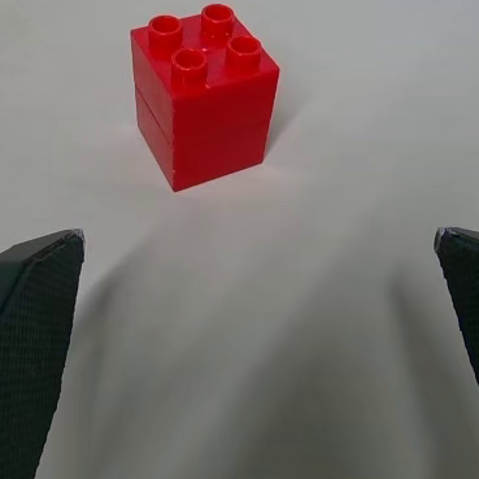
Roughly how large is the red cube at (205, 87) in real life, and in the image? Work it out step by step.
Actual size ≈ 4.3 cm
Edges: (182, 18), (233, 171)
Size in the image = √((233 − 182)² + (171 − 18)²) = 161 px
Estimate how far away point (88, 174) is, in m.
0.14
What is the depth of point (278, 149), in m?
0.15
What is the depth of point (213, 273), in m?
0.13
